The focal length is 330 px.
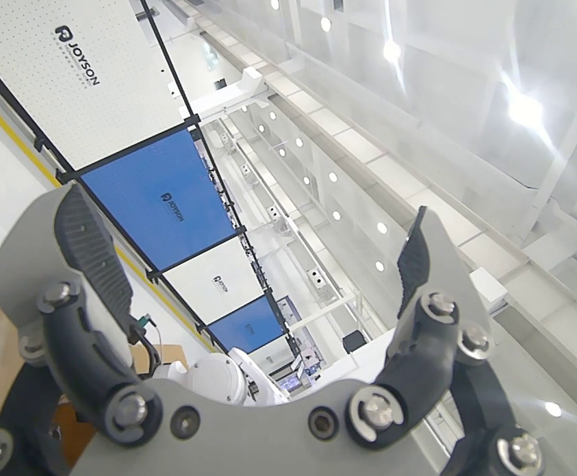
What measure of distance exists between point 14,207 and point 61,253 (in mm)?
2168

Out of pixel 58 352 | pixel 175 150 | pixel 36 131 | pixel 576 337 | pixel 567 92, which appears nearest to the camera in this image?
pixel 58 352

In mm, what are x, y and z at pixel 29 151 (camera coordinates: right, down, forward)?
(-1786, -578, 1989)

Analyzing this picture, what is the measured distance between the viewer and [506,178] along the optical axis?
522.9 centimetres

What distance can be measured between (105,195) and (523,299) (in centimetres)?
576.0

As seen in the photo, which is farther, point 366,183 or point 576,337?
point 366,183

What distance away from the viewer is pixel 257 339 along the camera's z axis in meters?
5.730

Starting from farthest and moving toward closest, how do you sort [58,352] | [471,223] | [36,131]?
1. [471,223]
2. [36,131]
3. [58,352]

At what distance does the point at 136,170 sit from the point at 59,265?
113.81 inches

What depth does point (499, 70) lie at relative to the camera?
4.406m

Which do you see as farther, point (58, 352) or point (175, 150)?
point (175, 150)

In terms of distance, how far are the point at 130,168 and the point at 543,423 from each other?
6928mm

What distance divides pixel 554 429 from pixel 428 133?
16.524 feet

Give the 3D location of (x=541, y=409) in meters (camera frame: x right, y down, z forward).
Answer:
(3.895, 2.649, 5.499)

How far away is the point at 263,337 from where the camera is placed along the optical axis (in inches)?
226.13

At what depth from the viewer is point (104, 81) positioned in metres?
1.972

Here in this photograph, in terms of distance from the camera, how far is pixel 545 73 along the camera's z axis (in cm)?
401.6

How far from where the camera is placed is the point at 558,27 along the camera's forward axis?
3568 mm

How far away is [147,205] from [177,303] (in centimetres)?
174.1

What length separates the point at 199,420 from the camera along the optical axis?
0.204 ft

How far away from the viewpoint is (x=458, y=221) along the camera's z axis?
5889mm

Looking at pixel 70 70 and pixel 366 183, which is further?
pixel 366 183

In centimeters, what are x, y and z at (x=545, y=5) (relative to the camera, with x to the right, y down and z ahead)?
(301.7, -266.9, 352.2)
